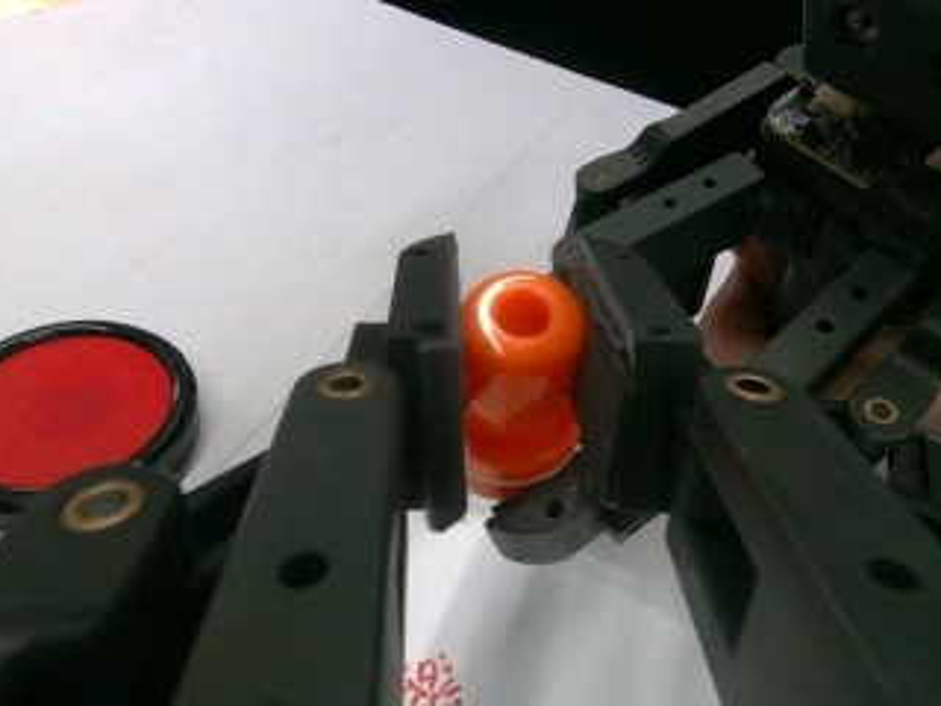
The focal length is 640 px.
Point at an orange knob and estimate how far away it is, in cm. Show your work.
Pixel: (524, 333)
Opposite edges: (522, 271), (527, 483)
Size in pixels = sqrt((527 - 522)^2 + (483 - 271)^2) = 212 px
Physical size: about 3.4 cm
Depth = focal length * physical size / size in pixels = 640 * 3.4 / 212 = 10.3 cm
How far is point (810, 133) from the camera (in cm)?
12.8
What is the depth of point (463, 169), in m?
0.34
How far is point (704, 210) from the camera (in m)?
0.13
